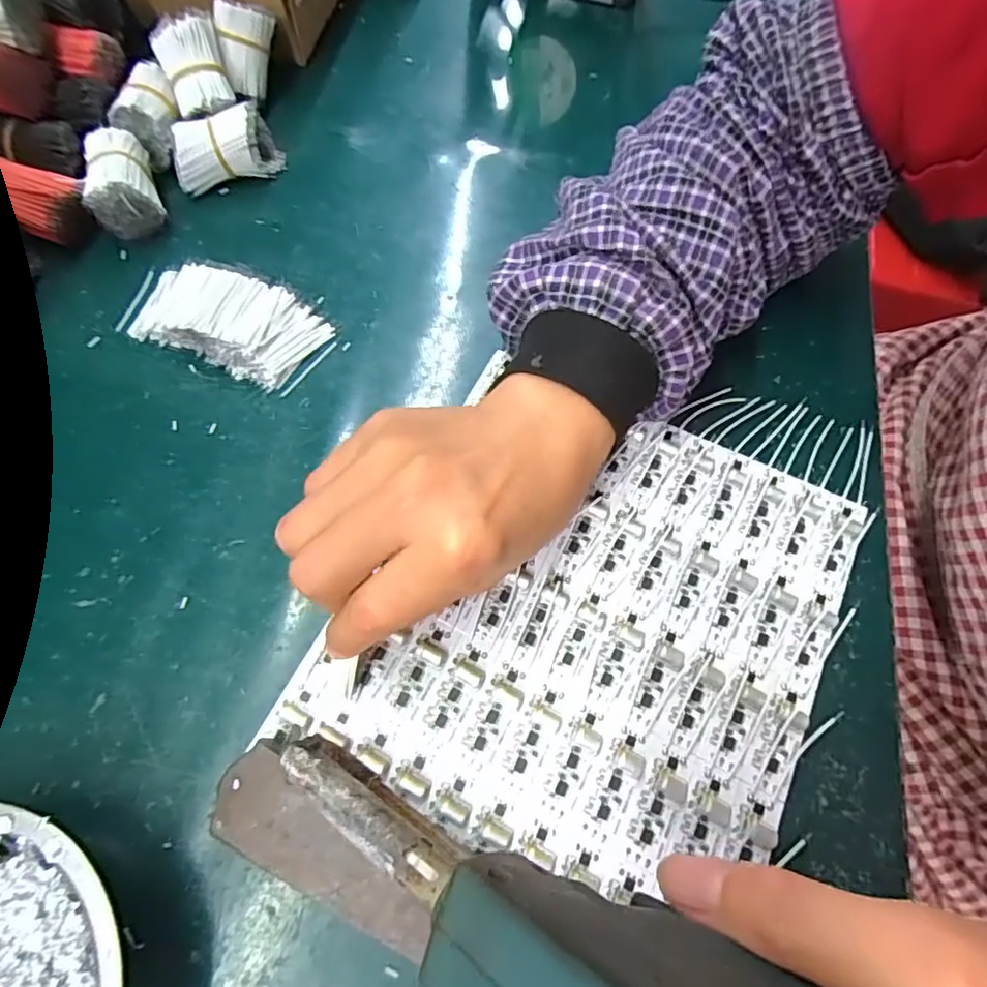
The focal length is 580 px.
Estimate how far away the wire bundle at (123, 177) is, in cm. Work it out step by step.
Edge pixels: (101, 127), (137, 240)
True size ≈ 6.5 cm
Size in the image = √((137 - 101)² + (240 - 127)²) = 119 px
Depth = focal length × true size / size in the image = 580 × 6.5 / 119 = 31.7 cm
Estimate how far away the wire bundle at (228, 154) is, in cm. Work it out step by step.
Edge pixels: (178, 182), (284, 153)
True size ≈ 6.4 cm
Size in the image = √((284 - 178)² + (182 - 153)²) = 110 px
Depth = focal length × true size / size in the image = 580 × 6.4 / 110 = 33.7 cm
